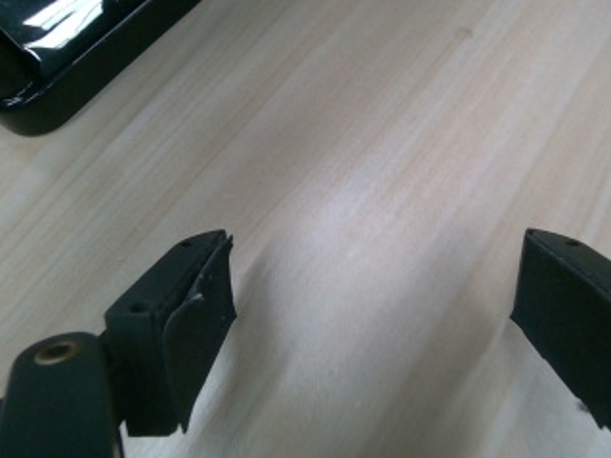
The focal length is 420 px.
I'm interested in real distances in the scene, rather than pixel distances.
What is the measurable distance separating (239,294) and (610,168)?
0.390ft

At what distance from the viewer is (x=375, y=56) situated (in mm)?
141

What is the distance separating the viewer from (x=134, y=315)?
0.063 metres

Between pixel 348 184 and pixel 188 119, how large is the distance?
5.6 cm

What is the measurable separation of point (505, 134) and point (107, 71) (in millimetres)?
131

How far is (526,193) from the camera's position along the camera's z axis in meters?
0.121

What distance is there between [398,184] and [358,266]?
0.029 meters

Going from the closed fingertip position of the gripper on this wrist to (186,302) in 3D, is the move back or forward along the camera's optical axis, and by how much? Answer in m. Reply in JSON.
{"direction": "back", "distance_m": 0.041}

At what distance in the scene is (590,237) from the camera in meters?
0.115

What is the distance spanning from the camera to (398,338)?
11.0cm

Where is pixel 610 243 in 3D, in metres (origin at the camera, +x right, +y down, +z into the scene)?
(0.089, 0.004, 0.114)

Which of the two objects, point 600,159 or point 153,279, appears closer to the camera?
point 153,279

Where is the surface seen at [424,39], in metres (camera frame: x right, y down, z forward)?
(0.042, -0.067, 0.142)

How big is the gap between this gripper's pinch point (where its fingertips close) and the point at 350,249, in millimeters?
8

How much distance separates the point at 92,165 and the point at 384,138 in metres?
0.092

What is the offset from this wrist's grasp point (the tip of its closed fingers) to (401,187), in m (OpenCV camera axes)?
(0.012, -0.020, 0.012)

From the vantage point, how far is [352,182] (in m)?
0.126

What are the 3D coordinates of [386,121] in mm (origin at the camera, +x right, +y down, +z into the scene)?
(26, -35, 132)

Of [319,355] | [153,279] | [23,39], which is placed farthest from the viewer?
[23,39]

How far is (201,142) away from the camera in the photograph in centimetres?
13.4

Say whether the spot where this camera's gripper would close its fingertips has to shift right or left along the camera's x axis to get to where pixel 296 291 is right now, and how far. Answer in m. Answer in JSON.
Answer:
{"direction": "left", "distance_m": 0.020}

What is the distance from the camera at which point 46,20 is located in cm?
13.5

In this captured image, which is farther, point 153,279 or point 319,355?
point 319,355

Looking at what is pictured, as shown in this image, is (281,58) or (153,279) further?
(281,58)

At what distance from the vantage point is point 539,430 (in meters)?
0.100

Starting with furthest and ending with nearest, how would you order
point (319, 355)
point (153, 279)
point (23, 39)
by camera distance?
1. point (23, 39)
2. point (319, 355)
3. point (153, 279)
